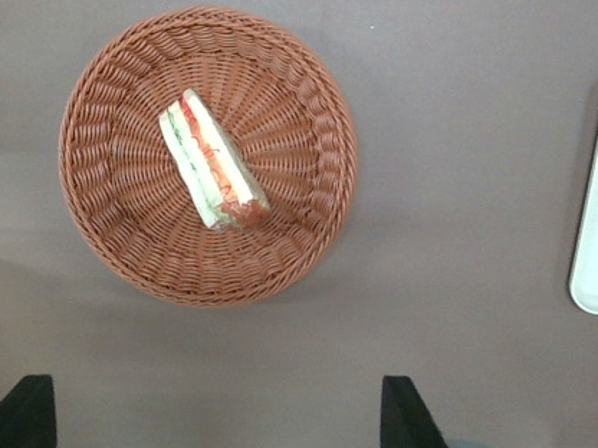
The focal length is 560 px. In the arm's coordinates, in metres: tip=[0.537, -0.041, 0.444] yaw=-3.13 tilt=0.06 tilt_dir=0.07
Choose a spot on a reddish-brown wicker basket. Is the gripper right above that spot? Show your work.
Reddish-brown wicker basket: at (268, 91)
Going straight down, the gripper lands at: (273, 187)
Offset right in the image ≈ -0.005 m
Offset up in the image ≈ 0.099 m
Image right, in the arm's axes = (cos(yaw), sin(yaw)) = (cos(-3.13), sin(-3.13)) = (-1.000, -0.012)
Image up, in the arm's axes = (-sin(yaw), cos(yaw)) = (0.012, -1.000)
Move = offset right × image right + offset up × image up = -0.005 × (-1.000, -0.012) + 0.099 × (0.012, -1.000) = (0.006, -0.099) m
Target = tip + move = (0.537, -0.041) + (0.006, -0.099) = (0.543, -0.140) m
Length of the move = √(0.006² + (-0.099)²) = 0.099 m
Lined up (within 0.02 m)? 0.099 ≥ 0.02, so no
